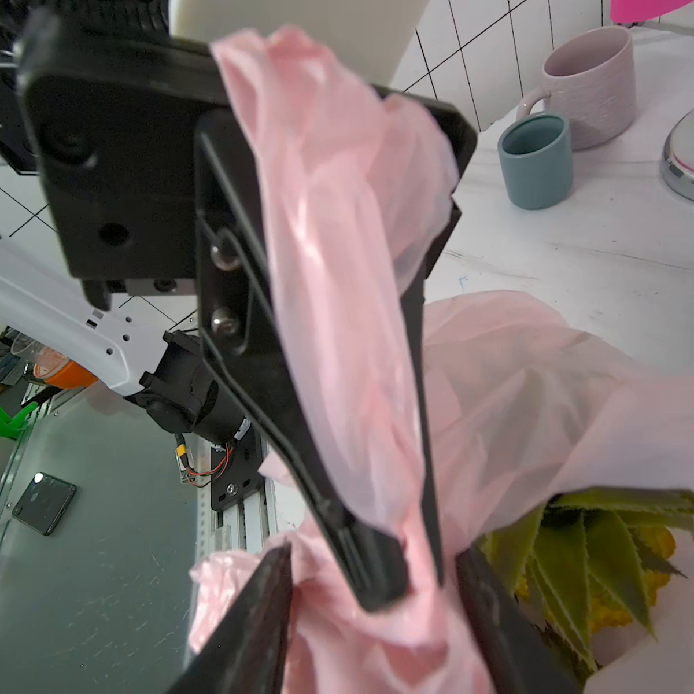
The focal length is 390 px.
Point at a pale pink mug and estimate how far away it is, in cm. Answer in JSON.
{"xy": [586, 90], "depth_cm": 43.5}
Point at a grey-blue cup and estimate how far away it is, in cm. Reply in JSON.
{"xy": [535, 140], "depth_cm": 45.3}
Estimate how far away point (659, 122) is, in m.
0.45
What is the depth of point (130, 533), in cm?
49.5
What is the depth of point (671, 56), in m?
0.50
